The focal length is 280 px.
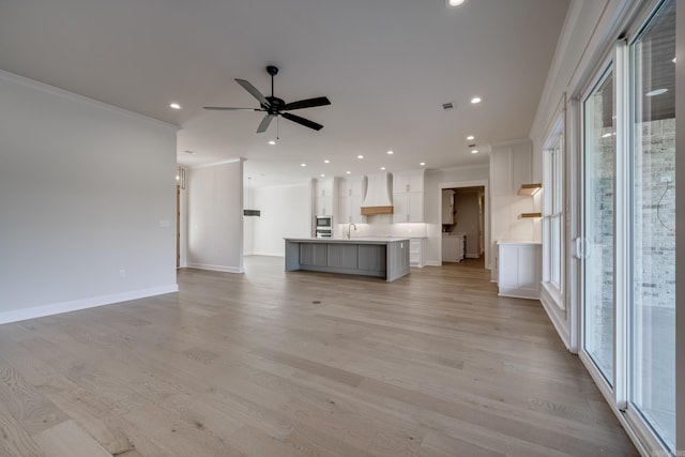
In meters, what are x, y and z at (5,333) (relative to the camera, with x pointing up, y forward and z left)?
(-1.11, 2.97, 3.55)

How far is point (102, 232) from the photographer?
4133 millimetres

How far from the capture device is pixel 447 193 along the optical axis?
9820 mm

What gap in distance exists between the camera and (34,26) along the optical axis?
8.23ft

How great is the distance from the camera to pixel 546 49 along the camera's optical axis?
9.23 feet

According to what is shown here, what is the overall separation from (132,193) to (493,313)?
18.3 ft

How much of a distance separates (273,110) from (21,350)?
10.8 ft

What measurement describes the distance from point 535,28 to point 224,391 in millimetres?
3866

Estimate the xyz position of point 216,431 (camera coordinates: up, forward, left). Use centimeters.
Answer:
(-108, 150, 67)

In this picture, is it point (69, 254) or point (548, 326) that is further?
point (69, 254)

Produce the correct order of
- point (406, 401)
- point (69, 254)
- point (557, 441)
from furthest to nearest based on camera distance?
point (69, 254) > point (406, 401) > point (557, 441)

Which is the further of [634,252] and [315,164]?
[315,164]

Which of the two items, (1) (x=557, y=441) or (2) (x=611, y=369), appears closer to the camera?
(1) (x=557, y=441)

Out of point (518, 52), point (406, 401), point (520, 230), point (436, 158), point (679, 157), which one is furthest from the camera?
point (436, 158)

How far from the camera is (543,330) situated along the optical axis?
3.02 metres

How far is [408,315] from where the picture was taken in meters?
3.54

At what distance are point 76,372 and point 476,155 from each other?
7.67 metres

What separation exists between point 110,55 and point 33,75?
132 cm

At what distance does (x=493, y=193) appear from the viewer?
5.91m

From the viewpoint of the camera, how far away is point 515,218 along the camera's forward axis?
575cm

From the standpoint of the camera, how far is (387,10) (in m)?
2.30

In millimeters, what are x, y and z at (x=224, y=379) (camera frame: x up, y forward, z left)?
(-1088, 2033, 853)

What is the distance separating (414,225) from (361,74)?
608cm
